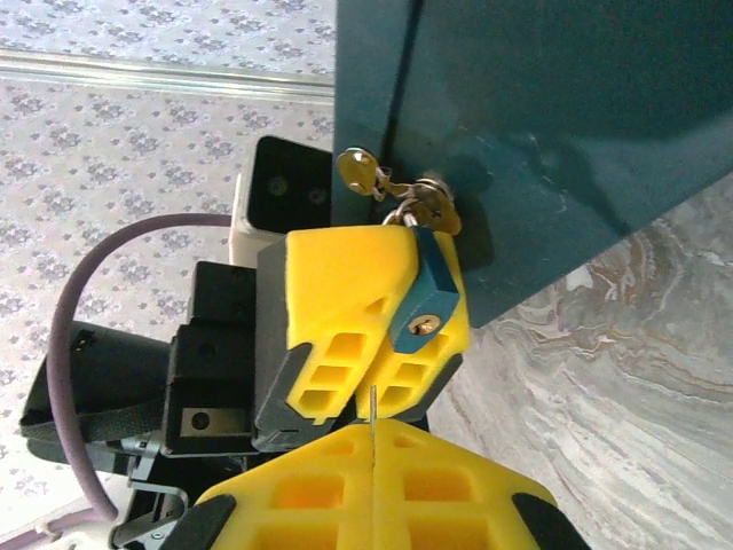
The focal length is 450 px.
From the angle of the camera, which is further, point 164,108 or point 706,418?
point 164,108

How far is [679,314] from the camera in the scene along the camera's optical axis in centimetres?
16.9

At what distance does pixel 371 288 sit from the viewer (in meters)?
0.114

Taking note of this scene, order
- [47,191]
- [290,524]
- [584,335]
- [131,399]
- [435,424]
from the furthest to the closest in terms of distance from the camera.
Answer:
1. [47,191]
2. [435,424]
3. [584,335]
4. [131,399]
5. [290,524]

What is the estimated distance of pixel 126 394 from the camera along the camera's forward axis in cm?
18.8

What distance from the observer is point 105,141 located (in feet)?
2.538

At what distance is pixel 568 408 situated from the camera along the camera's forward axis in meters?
0.237

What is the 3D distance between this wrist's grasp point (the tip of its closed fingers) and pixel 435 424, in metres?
0.390

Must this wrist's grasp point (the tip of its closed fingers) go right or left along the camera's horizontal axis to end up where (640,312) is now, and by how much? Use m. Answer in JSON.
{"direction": "right", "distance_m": 0.115}

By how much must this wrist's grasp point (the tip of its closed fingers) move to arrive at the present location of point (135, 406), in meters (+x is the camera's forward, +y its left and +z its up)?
(0.085, 0.095, -0.017)

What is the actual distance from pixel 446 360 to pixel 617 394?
11.6 centimetres

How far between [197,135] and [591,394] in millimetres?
780

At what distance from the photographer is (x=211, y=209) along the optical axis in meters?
0.789

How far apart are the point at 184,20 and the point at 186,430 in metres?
0.717

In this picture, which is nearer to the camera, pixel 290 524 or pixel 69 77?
pixel 290 524

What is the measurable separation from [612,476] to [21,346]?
2.757 feet

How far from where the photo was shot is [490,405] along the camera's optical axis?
0.332 metres

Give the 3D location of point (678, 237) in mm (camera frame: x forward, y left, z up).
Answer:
(170, -119, 14)

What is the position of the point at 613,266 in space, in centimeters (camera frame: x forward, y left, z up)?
(20.5, -11.3, 0.4)

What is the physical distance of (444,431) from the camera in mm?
430

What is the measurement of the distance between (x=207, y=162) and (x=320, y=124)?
0.216 m

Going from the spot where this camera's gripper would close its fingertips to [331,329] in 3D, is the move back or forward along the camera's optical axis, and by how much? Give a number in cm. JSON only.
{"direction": "forward", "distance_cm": 2.0}

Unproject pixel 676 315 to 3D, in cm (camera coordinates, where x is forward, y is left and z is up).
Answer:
(17.1, -11.9, -1.6)

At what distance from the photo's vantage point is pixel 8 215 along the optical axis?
73.2cm

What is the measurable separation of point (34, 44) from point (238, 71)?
1.052 ft

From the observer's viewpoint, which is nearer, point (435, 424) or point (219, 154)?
point (435, 424)

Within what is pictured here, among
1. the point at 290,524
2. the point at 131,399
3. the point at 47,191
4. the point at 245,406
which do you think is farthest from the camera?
the point at 47,191
